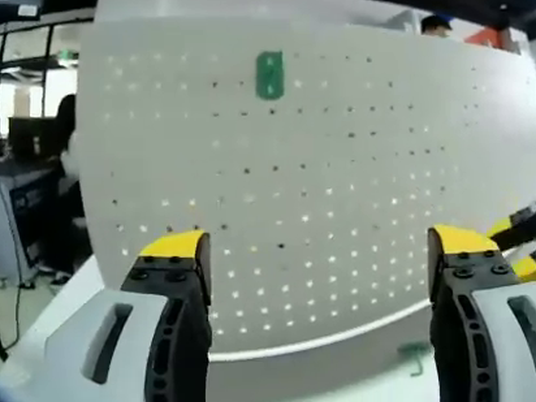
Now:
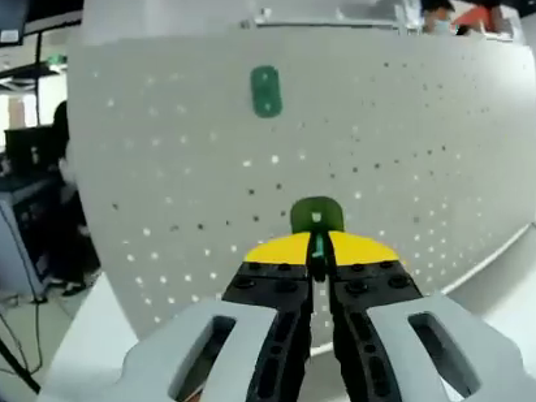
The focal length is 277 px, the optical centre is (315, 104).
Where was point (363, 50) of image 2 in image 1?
[365, 45]
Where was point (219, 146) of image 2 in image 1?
[219, 124]
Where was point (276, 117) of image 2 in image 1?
[277, 101]
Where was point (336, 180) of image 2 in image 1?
[331, 169]
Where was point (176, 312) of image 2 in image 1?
hidden
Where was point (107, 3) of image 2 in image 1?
[121, 0]
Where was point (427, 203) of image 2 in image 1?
[423, 202]
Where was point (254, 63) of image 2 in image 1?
[260, 47]
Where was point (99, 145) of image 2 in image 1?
[102, 113]
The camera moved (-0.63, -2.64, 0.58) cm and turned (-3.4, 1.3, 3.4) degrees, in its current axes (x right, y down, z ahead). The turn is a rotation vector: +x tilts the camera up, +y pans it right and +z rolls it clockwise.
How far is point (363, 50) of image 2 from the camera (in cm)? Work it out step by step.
Same point in image 1: (365, 45)
Lens distortion: small
Corrected for the turn = (365, 45) rotated by (3.4, -1.3, -3.4) degrees = (355, 25)
Shift in y = 25 - 50 = -25 px
Pixels from centre = 25 - 104 = -79 px
Depth = (focal length · move down - pixels from centre · move ahead) / shift = (277 · (-2.64) - (-79) · 0.58) / (-25) = (-731.28 - (-45.82)) / (-25) = -685.46 / (-25) = 27.4 cm
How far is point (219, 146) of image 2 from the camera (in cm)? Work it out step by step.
Same point in image 1: (219, 124)
Lens distortion: small
Corrected for the turn = (219, 124) rotated by (3.4, -1.3, -3.4) degrees = (213, 114)
Shift in y = 114 - 146 = -32 px
Pixels from centre = 114 - 104 = 10 px
Depth = (focal length · move down - pixels from centre · move ahead) / shift = (277 · (-2.64) - 10 · 0.58) / (-32) = (-731.28 - 5.8) / (-32) = -737.08 / (-32) = 23.0 cm
